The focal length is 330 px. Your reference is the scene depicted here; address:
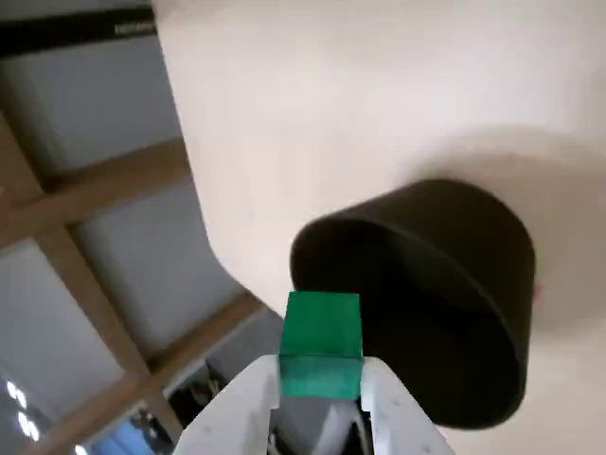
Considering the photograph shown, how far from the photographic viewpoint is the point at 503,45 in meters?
0.16

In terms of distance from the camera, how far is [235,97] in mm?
314

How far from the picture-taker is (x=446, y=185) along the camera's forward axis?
192 millimetres

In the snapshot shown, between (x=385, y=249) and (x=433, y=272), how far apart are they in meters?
0.04

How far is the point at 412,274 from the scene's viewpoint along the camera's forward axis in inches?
10.59

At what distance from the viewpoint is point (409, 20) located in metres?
0.18

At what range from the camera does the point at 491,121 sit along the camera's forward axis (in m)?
0.18

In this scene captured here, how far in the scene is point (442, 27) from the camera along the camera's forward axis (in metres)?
0.17

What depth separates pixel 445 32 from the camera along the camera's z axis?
0.575ft

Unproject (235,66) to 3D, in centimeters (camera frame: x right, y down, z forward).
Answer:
(-3.7, -16.3, 29.5)

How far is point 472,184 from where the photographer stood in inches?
7.83

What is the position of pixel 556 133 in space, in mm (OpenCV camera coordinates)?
(141, -58, 164)

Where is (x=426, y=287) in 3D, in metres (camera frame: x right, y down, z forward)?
(0.121, 0.031, 0.266)
